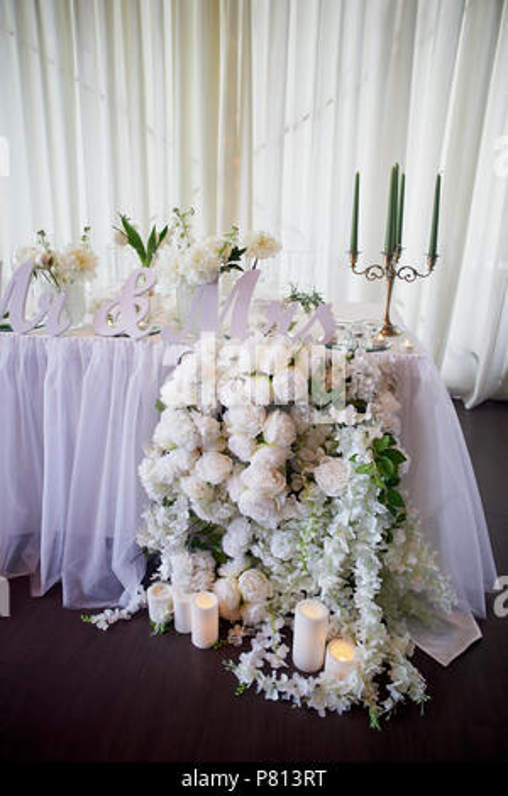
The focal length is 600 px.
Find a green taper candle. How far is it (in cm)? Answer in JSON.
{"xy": [395, 210], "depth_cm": 155.7}
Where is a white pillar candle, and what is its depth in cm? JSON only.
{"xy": [310, 635], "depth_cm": 144.6}
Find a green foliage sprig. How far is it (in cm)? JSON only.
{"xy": [386, 476], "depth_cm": 140.3}
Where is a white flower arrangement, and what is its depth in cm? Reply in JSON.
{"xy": [292, 519], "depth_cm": 156.5}
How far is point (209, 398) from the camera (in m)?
1.510
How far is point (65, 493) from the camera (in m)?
1.719
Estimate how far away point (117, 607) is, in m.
1.681
